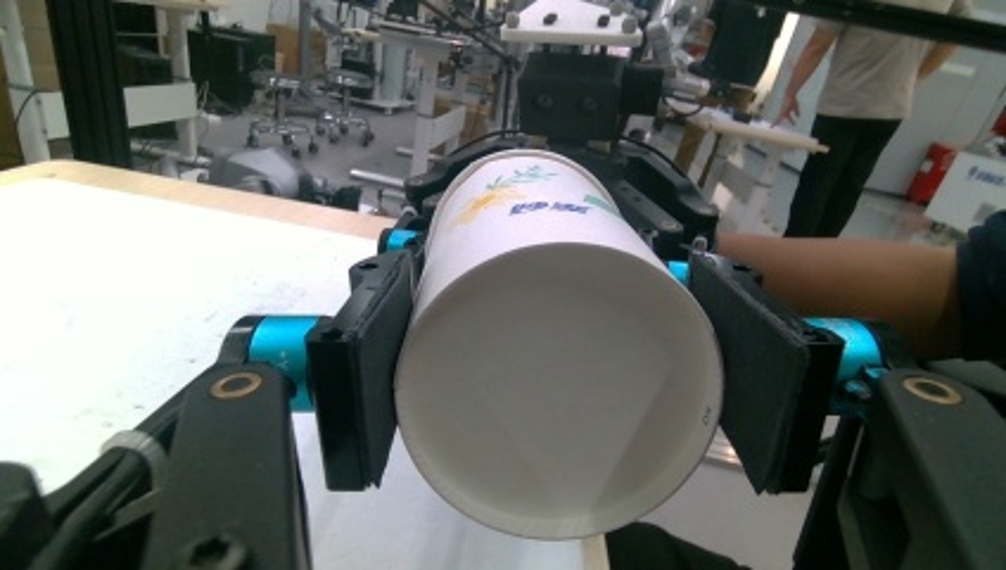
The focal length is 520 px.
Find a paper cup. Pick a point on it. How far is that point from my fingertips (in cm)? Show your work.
Where the fingertips would meet: pixel (547, 318), depth: about 11.4 cm
Paper cup: pixel (561, 381), depth: about 8.2 cm
Ahead = object depth - fingertip depth = 8.2 - 11.4 = -3.2 cm
Right of the fingertips: about 0.0 cm
Down from the fingertips: about 0.8 cm
Distance = sqrt(ahead^2 + right^2 + down^2) = sqrt((-3.2)^2 + 0.0^2 + 0.8^2) = 3.3 cm
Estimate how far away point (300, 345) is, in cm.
8.1
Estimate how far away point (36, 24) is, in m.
1.69
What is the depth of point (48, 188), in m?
0.47
